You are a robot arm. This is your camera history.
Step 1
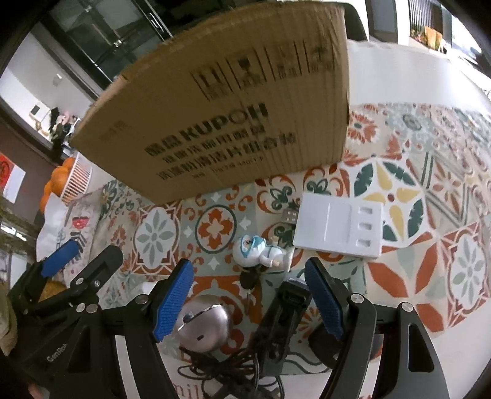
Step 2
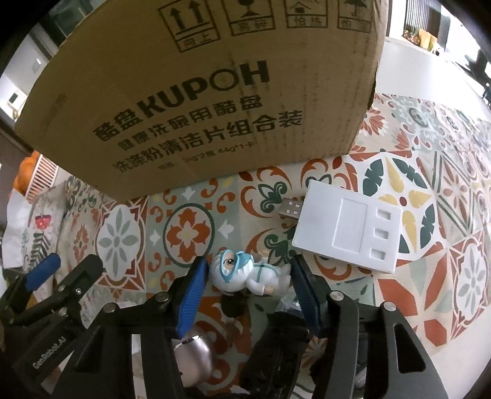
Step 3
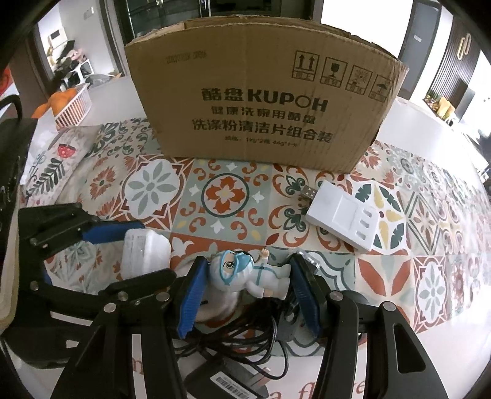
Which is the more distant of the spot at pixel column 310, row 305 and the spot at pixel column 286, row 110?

The spot at pixel column 286, row 110.

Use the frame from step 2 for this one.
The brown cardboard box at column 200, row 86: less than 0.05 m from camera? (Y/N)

N.

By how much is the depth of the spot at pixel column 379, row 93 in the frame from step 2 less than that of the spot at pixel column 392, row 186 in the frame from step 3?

0.044 m.

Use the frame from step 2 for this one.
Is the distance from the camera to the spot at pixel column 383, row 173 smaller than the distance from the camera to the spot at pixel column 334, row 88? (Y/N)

N.

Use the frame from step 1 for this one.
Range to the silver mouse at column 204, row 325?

Roughly 0.132 m.

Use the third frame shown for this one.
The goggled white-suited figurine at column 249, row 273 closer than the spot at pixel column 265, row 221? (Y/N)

Y.

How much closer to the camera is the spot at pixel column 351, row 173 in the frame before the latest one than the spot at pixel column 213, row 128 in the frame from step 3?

0.031 m.

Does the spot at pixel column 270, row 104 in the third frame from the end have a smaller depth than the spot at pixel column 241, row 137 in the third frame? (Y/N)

Y.

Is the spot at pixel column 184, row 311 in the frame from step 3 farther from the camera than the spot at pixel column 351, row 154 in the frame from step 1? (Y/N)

N.

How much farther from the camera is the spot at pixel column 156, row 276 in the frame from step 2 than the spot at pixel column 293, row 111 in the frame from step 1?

0.029 m.

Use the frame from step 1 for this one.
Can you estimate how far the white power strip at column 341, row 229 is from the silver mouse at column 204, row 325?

Roughly 0.137 m.

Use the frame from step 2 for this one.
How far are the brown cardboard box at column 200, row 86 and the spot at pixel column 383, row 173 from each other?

Roughly 0.152 m.

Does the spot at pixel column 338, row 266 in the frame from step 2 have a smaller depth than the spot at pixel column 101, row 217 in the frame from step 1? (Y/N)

Y.

